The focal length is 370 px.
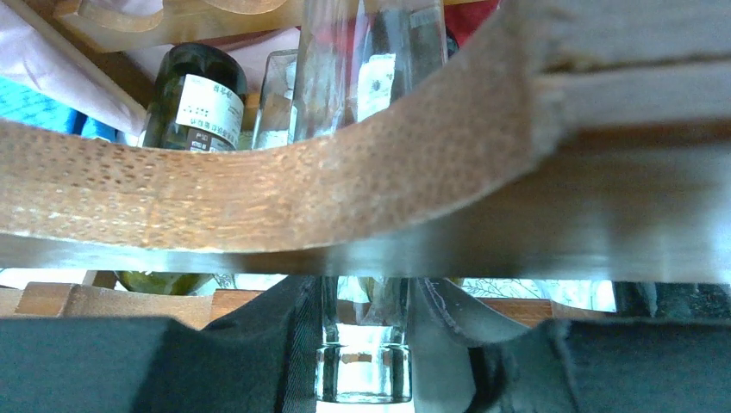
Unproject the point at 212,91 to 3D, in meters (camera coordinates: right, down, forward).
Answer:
(-0.127, -0.097, 0.301)

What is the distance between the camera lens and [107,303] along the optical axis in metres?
0.165

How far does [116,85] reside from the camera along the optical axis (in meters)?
0.320

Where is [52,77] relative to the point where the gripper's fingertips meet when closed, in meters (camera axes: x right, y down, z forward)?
(-0.251, -0.125, 0.144)

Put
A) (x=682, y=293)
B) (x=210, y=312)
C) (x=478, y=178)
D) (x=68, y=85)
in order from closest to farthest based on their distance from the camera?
(x=478, y=178)
(x=682, y=293)
(x=210, y=312)
(x=68, y=85)

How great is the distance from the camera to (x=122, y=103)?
34.1 centimetres

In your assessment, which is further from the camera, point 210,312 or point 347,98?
point 210,312

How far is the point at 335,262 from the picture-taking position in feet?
0.180

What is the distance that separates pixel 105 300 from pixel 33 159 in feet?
0.476

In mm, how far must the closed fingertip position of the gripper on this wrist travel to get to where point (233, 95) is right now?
233

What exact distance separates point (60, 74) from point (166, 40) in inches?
3.78

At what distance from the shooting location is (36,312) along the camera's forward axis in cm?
15.7

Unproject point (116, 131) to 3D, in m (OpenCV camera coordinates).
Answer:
(-0.259, -0.082, 0.379)

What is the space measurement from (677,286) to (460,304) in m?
0.072

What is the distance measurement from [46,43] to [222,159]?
33.3 cm

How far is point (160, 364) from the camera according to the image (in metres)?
0.032

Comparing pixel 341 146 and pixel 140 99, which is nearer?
pixel 341 146

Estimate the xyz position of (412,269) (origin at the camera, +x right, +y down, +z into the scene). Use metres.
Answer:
(0.007, 0.010, 0.062)

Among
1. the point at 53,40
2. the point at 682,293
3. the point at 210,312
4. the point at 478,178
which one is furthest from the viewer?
the point at 53,40

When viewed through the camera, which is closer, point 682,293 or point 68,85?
point 682,293

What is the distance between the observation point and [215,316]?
5.61 inches

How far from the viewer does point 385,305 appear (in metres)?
0.103

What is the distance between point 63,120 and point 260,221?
0.442 metres

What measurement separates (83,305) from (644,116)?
0.202 m

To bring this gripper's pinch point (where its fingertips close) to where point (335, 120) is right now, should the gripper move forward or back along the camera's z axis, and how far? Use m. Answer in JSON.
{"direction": "back", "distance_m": 0.053}

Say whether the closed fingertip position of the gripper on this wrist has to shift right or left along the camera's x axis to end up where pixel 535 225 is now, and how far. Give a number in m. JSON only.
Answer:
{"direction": "right", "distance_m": 0.022}

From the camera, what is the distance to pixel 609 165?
0.117 feet
